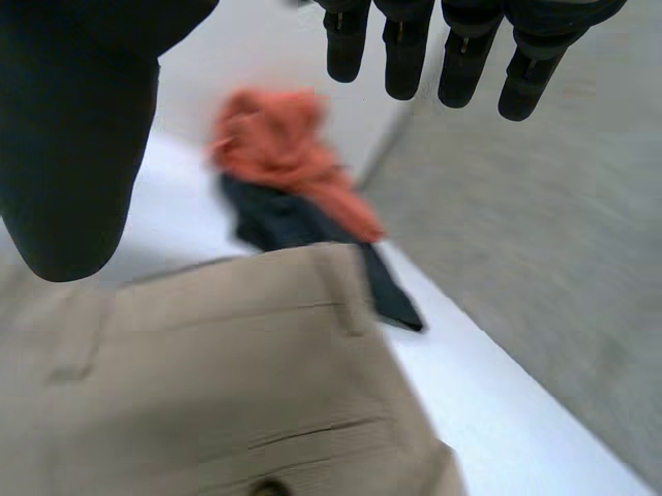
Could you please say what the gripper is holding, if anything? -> Nothing, as far as can be seen.
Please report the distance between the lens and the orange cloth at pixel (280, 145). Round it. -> About 25 in
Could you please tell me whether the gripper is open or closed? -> The gripper is open, with a wide gap between its black fingers.
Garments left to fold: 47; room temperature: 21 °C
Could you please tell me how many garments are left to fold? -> There are 47 garments left to fold.
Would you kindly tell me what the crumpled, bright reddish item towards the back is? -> It appears to be a crumpled piece of cloth or clothing.
